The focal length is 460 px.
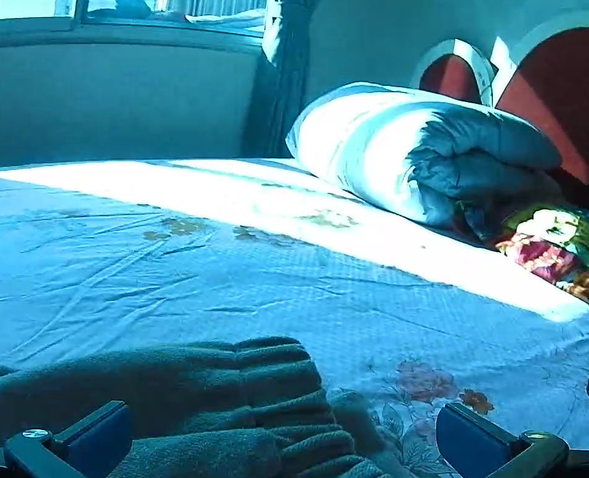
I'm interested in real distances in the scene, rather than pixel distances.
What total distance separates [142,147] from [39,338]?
1431mm

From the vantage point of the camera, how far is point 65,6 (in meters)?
1.482

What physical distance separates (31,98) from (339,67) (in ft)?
4.071

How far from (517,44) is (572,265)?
2.805 feet

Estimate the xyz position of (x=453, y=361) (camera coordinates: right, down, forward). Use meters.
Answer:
(0.152, 0.113, 0.409)

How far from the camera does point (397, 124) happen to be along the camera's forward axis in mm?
905

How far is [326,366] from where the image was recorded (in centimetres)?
37.9

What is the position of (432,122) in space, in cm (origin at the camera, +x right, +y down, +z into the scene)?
(26.8, -23.5, 86.0)

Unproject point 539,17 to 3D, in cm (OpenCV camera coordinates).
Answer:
(75.0, -71.3, 116.7)

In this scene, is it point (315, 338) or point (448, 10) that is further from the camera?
point (448, 10)

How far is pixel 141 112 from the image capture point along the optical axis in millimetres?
1637

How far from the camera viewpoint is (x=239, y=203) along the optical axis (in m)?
0.852

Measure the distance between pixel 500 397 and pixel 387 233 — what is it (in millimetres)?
460

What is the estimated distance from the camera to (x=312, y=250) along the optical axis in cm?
64.9

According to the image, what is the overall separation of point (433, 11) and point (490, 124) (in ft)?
3.067

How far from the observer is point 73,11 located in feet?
4.741

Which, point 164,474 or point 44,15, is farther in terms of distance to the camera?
point 44,15

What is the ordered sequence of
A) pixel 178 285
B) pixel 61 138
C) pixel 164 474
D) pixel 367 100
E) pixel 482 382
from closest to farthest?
1. pixel 164 474
2. pixel 482 382
3. pixel 178 285
4. pixel 367 100
5. pixel 61 138

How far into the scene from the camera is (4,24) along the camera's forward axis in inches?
51.54

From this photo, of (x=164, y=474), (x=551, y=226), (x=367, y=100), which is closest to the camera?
(x=164, y=474)

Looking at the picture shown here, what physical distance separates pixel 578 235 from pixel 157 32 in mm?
1573

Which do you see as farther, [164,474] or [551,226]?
[551,226]

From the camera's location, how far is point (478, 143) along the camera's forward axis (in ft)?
3.006
